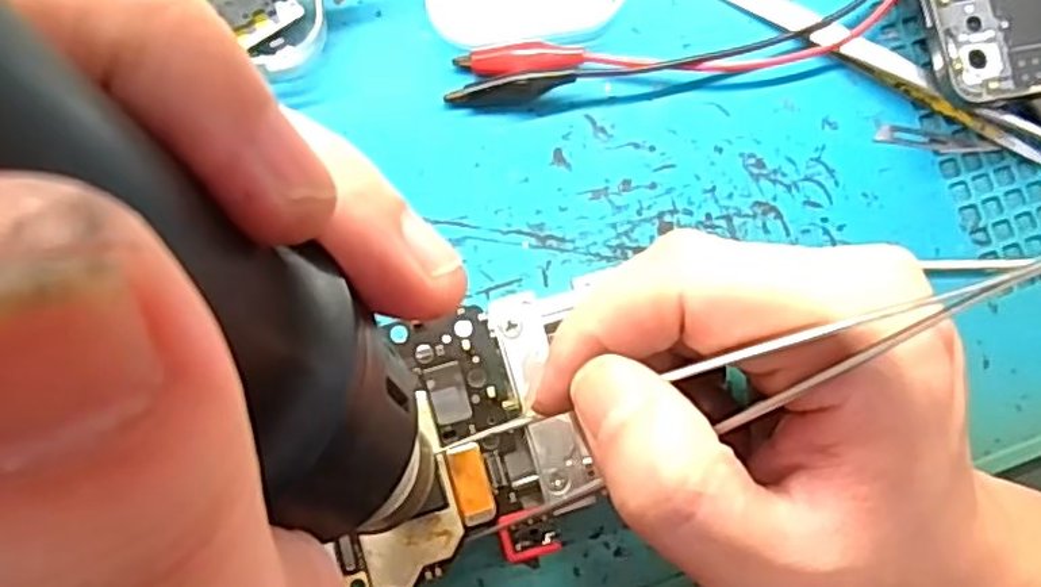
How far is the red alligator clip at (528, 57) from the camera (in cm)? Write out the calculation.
Edges: (455, 64), (585, 52)
True size ≈ 4.0 cm
Apparent size = √((585 - 455)² + (64 - 52)²) = 131 px
Focal length ≈ 830 px
Depth = focal length · true size / apparent size = 830 · 4.0 / 131 = 25.3 cm
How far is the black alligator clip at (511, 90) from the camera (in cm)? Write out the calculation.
Edges: (444, 95), (573, 81)
True size ≈ 3.9 cm
Apparent size = √((573 - 444)² + (95 - 81)²) = 130 px
Depth = focal length · true size / apparent size = 830 · 3.9 / 130 = 24.9 cm
